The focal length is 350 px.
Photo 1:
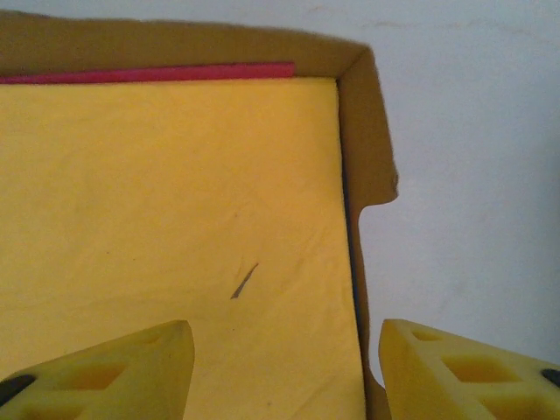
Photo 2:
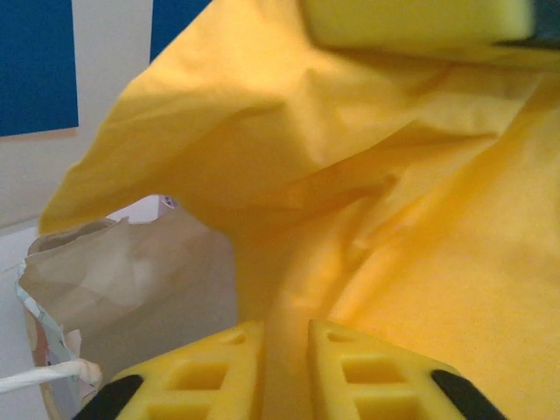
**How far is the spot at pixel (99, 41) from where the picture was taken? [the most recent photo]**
19.7 in

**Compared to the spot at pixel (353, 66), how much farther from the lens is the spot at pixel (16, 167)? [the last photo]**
16.7 in

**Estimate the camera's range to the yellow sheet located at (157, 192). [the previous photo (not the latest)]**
5.6 in

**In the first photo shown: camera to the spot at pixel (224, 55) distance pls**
5.2 in

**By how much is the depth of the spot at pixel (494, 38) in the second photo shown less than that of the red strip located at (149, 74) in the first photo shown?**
3.3 in

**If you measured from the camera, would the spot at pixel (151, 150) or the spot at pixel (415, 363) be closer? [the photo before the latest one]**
The spot at pixel (415, 363)

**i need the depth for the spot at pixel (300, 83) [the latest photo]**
2.7 in

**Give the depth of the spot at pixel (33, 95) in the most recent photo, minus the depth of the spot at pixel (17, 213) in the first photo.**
13.2 in

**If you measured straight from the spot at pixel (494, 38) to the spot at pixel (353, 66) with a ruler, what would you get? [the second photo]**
1.0 in

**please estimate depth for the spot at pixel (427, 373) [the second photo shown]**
2.5 in

